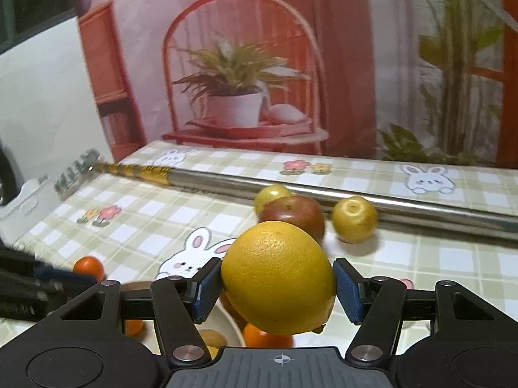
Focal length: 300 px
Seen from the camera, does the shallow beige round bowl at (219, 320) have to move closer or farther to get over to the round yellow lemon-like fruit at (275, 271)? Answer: closer
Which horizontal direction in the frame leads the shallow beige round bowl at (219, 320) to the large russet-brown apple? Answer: right
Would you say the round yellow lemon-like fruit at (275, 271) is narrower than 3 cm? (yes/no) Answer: no
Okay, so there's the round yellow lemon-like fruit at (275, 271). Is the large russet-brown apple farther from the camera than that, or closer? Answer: farther
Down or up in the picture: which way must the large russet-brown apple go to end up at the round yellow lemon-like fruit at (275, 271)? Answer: down
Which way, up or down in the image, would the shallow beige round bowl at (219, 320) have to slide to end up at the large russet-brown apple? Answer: up
